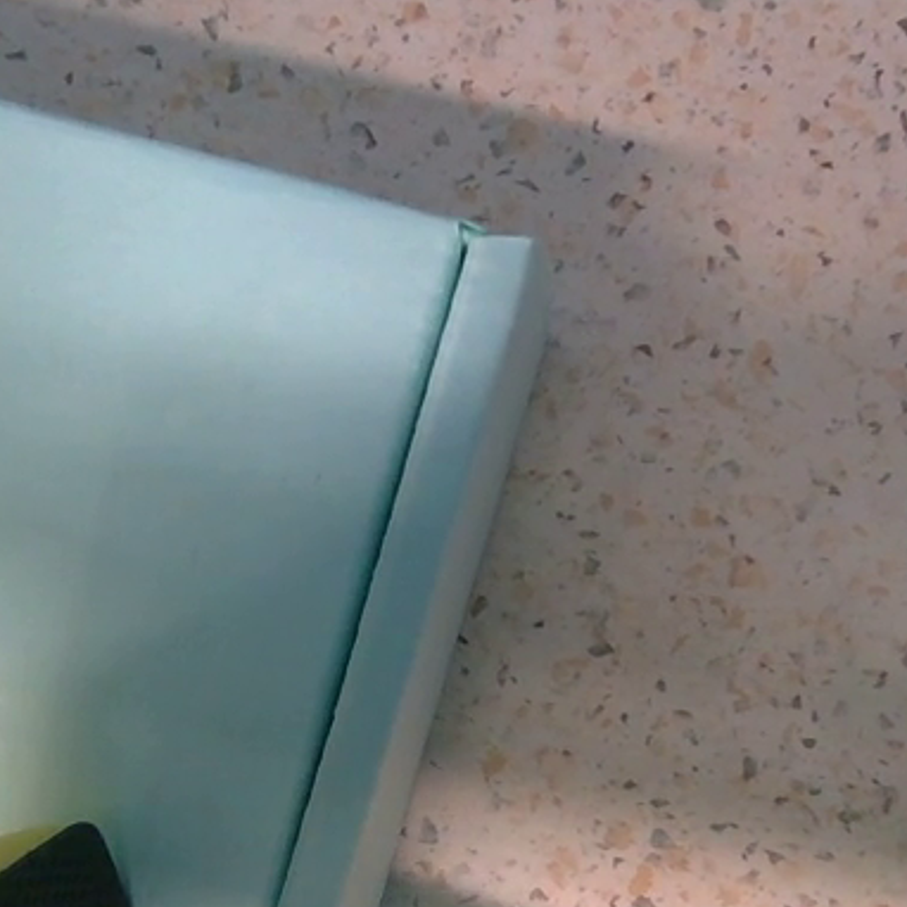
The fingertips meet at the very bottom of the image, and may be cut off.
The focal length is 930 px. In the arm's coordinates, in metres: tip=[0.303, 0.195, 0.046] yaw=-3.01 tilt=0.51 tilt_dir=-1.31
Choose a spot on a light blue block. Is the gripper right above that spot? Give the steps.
Light blue block: at (150, 419)
Where the gripper would land: (580, 787)
Error right in the image ≈ -0.039 m
Error up in the image ≈ 0.047 m
Image right, in the arm's axes = (cos(yaw), sin(yaw)) = (cos(-3.01), sin(-3.01)) = (-0.991, -0.131)
Image up, in the arm's axes = (-sin(yaw), cos(yaw)) = (0.131, -0.991)
Move = error right × image right + error up × image up = -0.039 × (-0.991, -0.131) + 0.047 × (0.131, -0.991) = (0.045, -0.041) m
Goal = tip + move = (0.303, 0.195) + (0.045, -0.041) = (0.348, 0.154) m
Distance to move = √(0.045² + (-0.041)²) = 0.061 m
Lined up (within 0.02 m)? 0.061 ≥ 0.02, so no
